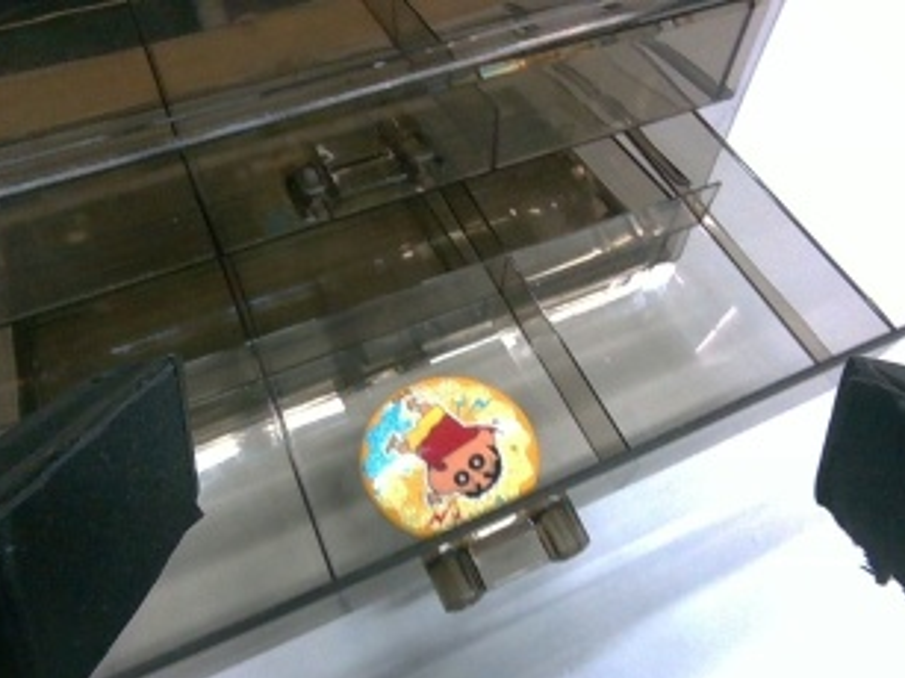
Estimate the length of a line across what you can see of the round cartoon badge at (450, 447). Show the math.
Actual span ≈ 4.3 cm
Opposite edges: (366, 487), (524, 413)
Apparent span = √((524 - 366)² + (487 - 413)²) = 174 px
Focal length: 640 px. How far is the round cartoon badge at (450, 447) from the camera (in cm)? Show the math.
Depth = focal length · actual span / apparent span = 640 · 4.3 / 174 = 15.8 cm
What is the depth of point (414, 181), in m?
0.14
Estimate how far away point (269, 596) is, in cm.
17.2
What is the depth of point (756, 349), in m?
0.22
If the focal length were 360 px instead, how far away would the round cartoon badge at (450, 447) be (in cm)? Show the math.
Depth = focal length · actual span / apparent span = 360 · 4.3 / 174 = 8.9 cm
